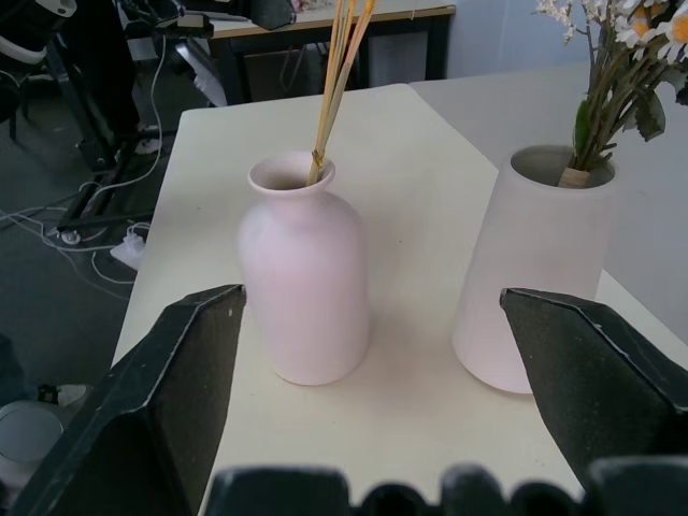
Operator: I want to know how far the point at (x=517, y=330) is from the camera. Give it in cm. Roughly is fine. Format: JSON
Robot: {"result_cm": 10}
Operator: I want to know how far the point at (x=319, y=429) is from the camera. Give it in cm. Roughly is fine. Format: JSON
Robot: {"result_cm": 26}
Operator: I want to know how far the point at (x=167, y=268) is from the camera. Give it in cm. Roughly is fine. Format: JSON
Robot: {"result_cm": 39}
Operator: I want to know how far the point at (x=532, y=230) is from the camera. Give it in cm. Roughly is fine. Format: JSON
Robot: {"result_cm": 21}
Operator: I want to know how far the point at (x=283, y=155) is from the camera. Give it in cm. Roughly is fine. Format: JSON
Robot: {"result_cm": 24}
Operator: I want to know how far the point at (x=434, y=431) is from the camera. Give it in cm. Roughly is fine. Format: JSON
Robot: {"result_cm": 25}
